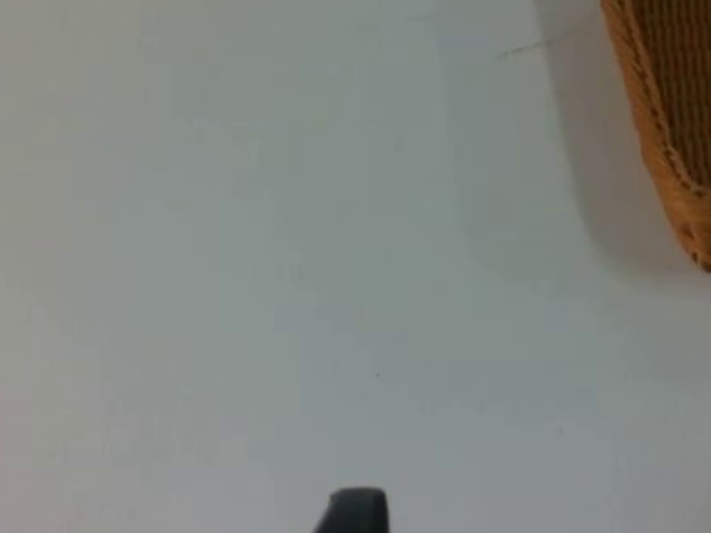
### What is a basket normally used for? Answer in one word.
Storage

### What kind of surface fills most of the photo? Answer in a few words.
A plain, pale flat surface

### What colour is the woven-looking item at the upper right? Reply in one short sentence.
It is orange-brown.

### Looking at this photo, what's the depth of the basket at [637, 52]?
53.2 centimeters.

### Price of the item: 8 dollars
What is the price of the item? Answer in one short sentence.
The item costs 8 dollars.

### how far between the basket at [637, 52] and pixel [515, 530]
25.8 centimeters.

